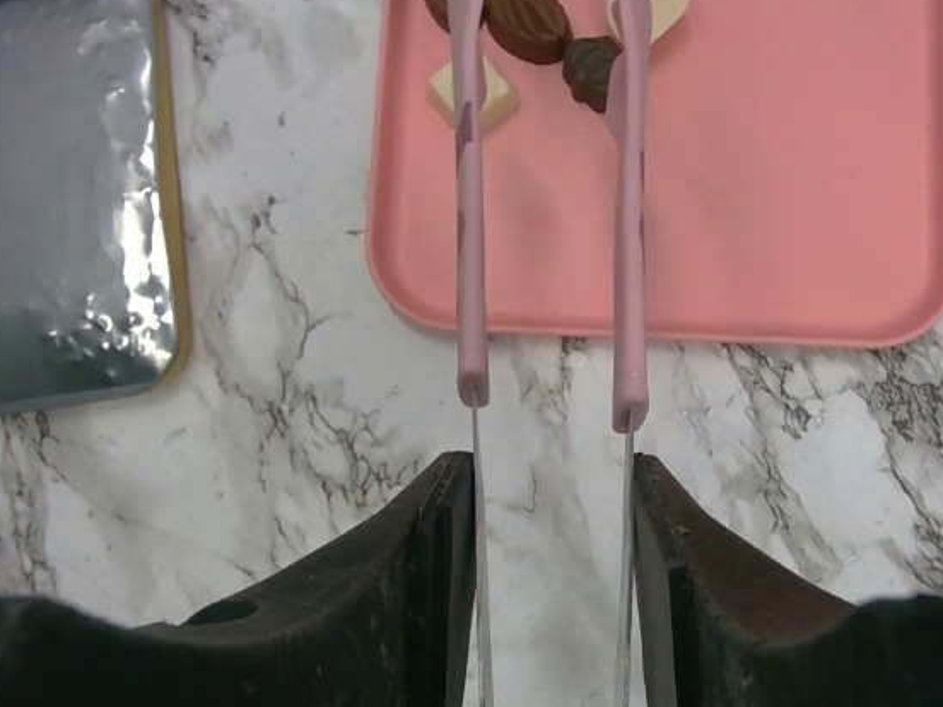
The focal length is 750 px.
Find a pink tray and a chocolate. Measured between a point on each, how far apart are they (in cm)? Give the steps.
Pink tray: pixel (803, 144), depth ≈ 28.7 cm
Chocolate: pixel (593, 53), depth ≈ 27.8 cm
Offset in the image plane ≈ 8.7 cm
Depth offset = 28.7 − 27.8 = 0.9 cm
Distance = √(offset in the image plane² + depth offset²) = √(8.7² + 0.9²) = 8.7 cm
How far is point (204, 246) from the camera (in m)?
0.290
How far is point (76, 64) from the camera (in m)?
0.294
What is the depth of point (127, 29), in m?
0.294
